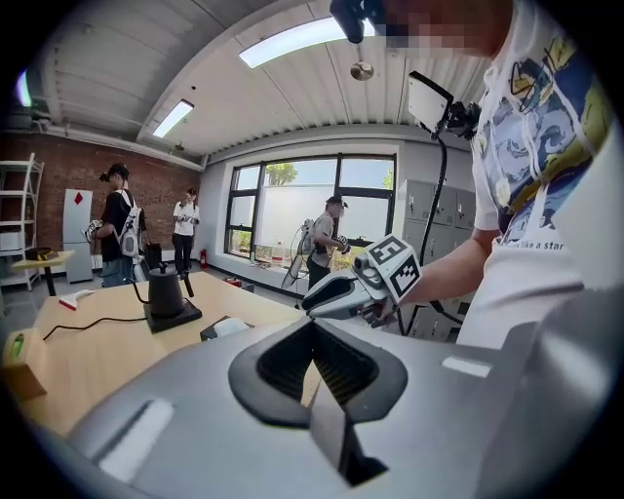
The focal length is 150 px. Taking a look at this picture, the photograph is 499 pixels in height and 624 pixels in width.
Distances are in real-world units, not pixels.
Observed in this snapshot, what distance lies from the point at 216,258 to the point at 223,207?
123.8 cm

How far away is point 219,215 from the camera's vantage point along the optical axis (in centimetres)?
309.3

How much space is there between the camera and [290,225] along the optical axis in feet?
8.96

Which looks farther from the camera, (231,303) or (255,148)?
(255,148)

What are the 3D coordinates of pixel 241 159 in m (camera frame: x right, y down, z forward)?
(-1.537, -1.924, 2.779)

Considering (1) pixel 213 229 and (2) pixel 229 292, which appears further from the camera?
(1) pixel 213 229

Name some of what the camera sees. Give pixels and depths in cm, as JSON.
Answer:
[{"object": "box", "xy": [225, 328], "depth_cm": 32.6}]

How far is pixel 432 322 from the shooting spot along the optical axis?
4.250ft

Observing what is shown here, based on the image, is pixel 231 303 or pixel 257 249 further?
pixel 257 249

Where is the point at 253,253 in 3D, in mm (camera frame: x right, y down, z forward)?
(-1229, 152, 2978)

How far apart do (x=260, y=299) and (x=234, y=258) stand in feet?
8.79

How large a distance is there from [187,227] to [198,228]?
4.750ft

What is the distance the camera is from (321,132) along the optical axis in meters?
2.00

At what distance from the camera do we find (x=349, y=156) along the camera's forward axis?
2.26m

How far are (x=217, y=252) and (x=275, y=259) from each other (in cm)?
166.2

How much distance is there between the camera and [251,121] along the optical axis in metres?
1.92

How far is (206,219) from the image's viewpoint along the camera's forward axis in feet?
10.50

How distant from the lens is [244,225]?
10.421ft
